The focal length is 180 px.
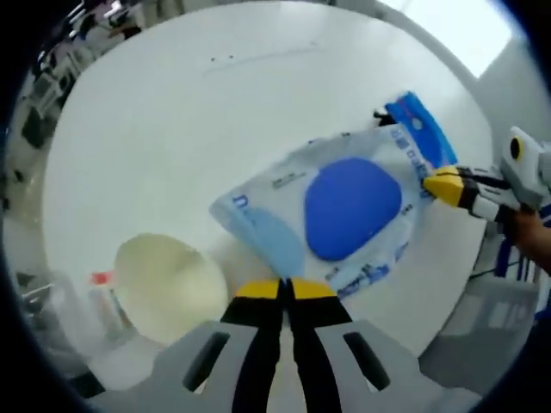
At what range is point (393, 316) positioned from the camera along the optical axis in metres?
0.12

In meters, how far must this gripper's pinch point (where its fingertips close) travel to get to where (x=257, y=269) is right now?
0.02

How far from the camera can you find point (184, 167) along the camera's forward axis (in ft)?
0.46

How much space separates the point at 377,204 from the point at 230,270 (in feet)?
0.44

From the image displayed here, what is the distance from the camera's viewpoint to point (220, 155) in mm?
143

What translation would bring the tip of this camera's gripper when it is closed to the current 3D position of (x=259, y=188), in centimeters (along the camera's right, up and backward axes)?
(-1.5, 6.2, -1.7)

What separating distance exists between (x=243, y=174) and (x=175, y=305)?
0.409 feet

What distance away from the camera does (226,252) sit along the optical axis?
130 millimetres

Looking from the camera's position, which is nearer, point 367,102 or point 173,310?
point 173,310

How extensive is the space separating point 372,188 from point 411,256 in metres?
0.08

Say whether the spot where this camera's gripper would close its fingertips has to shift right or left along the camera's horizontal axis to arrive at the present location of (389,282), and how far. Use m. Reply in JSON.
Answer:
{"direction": "right", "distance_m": 0.096}

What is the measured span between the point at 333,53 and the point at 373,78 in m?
0.06

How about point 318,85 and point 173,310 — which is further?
point 318,85

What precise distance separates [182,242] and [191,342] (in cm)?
9.4

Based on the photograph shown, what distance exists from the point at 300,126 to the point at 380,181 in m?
0.09

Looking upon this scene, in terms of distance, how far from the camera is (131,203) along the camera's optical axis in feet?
0.44

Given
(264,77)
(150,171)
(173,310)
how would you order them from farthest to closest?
(264,77), (150,171), (173,310)

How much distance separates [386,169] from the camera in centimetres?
15.3

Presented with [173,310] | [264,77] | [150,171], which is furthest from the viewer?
[264,77]

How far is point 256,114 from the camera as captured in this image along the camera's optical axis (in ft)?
0.49

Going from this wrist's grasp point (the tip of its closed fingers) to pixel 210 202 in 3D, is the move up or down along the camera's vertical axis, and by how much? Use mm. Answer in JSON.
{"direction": "up", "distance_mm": 50}

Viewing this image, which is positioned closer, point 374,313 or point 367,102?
point 374,313

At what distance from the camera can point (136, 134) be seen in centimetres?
14.7

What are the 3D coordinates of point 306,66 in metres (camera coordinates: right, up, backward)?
(0.027, 0.155, -0.165)

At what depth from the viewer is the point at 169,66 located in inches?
6.63

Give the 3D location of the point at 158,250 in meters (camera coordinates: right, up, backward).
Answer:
(-0.103, -0.040, -0.124)

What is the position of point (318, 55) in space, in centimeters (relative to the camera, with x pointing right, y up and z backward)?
(4.5, 18.4, -17.0)
